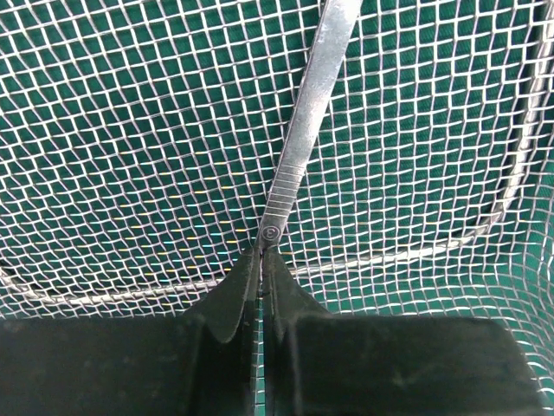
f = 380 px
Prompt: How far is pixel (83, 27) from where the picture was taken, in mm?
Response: ~111 mm

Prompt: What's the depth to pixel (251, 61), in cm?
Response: ~12.1 cm

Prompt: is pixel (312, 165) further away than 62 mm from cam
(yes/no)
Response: Yes

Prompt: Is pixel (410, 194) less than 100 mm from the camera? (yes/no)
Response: No

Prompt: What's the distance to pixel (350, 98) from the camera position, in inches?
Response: ~5.2 in

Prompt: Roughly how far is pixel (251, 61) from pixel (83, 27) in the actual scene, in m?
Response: ~0.052 m

